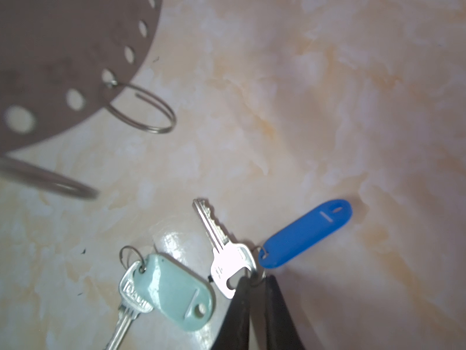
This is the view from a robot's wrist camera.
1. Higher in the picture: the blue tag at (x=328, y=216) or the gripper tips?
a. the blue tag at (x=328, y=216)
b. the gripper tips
a
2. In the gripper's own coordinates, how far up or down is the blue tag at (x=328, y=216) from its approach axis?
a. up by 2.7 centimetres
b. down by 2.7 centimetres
a
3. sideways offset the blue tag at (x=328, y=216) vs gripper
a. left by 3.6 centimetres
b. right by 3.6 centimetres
b
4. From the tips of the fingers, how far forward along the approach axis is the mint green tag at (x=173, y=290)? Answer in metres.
0.006 metres
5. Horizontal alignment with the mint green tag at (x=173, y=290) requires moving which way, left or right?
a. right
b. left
b
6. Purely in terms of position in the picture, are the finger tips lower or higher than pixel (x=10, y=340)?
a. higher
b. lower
a
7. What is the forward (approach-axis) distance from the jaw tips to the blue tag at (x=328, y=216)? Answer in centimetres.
1.7 centimetres
